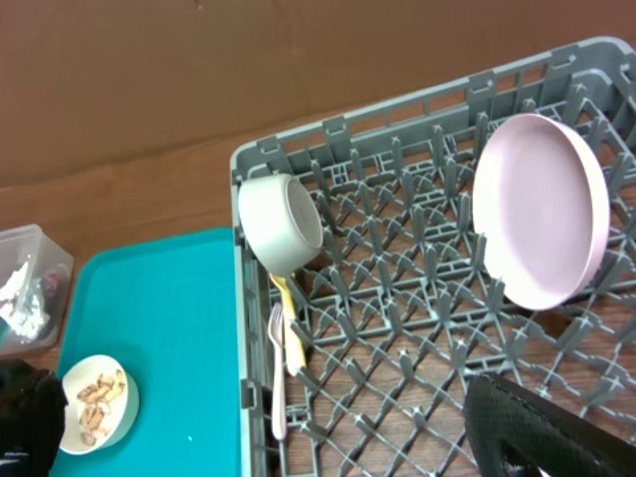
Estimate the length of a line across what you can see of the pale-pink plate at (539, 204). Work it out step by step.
Physical size ~ 17.9 cm
Edges: (531, 112), (550, 307)
Size in pixels = sqrt((550 - 531)**2 + (307 - 112)**2) = 196 px
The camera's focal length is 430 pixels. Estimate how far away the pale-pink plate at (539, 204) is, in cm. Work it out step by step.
Depth = focal length * physical size / size in pixels = 430 * 17.9 / 196 = 39.3 cm
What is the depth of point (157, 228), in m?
0.73
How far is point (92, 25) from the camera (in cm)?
62.6
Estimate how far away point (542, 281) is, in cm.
41.2
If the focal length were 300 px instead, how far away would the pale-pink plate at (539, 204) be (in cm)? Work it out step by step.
Depth = focal length * physical size / size in pixels = 300 * 17.9 / 196 = 27.4 cm
